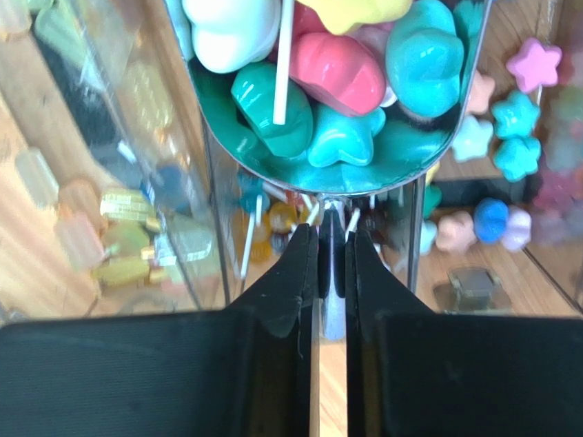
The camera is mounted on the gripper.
The distance from the camera to the metal scoop is 0.12 meters.
The straight-line distance between the metal scoop near (357, 176) and the candies near (337, 70) is 0.03 meters.
